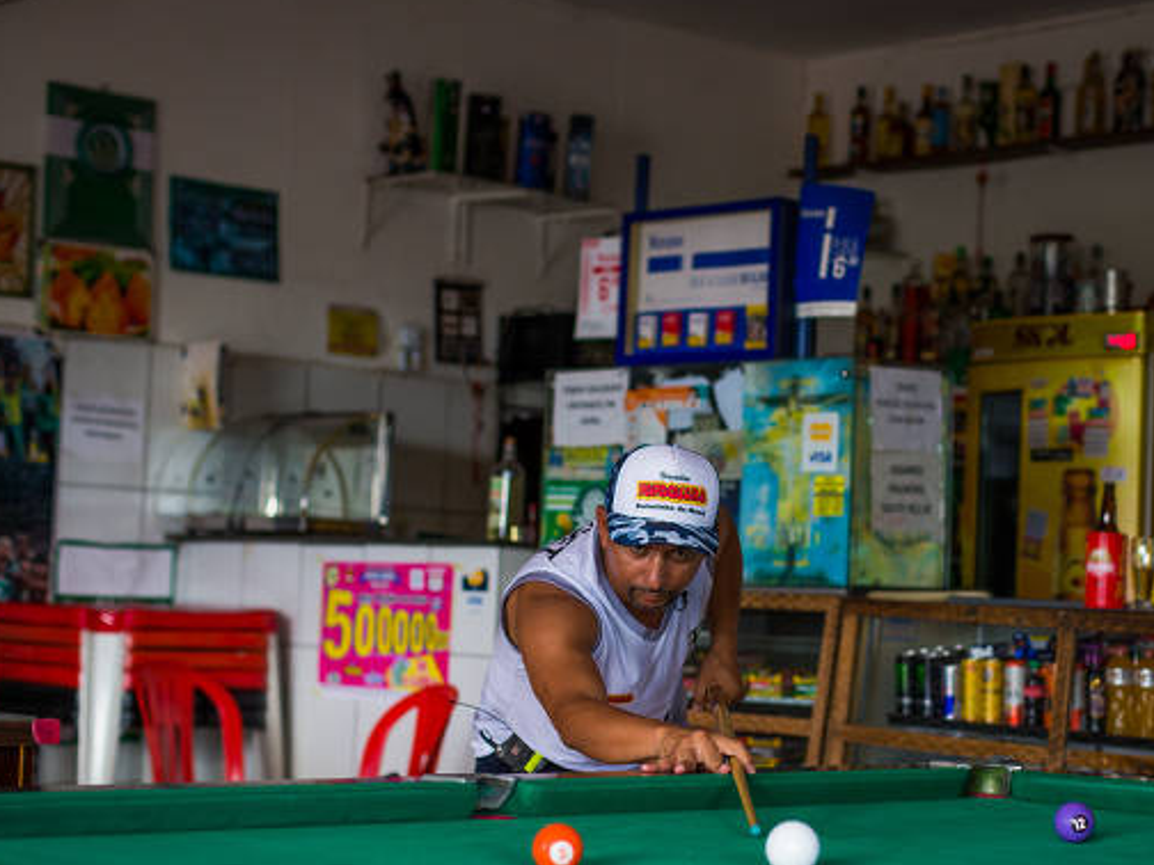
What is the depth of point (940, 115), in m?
9.383
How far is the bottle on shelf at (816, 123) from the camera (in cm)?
992.2
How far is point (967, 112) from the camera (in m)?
9.242
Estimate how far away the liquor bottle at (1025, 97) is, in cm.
906.2
